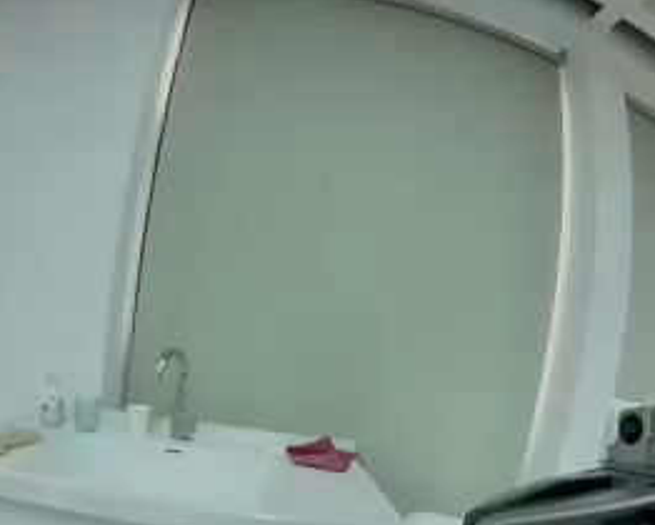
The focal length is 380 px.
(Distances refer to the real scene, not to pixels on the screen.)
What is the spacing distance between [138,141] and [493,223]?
1270mm

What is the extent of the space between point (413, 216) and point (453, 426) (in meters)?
0.773

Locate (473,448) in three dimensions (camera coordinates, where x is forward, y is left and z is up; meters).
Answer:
(1.293, -0.581, -0.664)

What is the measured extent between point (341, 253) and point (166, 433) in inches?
32.27

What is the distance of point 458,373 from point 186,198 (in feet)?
3.749

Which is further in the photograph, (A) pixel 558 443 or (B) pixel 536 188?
(B) pixel 536 188

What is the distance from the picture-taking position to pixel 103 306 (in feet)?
3.306

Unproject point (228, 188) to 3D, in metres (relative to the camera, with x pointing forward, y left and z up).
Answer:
(1.321, 0.329, 0.262)

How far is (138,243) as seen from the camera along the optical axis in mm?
1214

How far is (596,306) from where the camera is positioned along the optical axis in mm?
1307

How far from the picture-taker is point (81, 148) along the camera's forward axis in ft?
3.604

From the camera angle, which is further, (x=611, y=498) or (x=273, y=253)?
(x=273, y=253)

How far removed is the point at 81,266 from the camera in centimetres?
102.2

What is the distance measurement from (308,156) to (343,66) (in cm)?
41.7

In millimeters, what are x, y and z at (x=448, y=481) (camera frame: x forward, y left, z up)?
(1250, -490, -784)

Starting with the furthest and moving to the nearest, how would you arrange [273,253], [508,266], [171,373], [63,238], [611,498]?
[508,266]
[273,253]
[171,373]
[63,238]
[611,498]

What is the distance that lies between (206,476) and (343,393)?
24.82 inches

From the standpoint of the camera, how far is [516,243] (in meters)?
1.479

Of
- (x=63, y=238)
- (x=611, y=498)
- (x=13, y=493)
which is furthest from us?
(x=63, y=238)

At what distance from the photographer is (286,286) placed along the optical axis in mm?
1283

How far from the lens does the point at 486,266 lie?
4.708 feet

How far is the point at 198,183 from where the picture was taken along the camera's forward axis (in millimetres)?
1308

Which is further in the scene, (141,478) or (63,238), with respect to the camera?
(63,238)
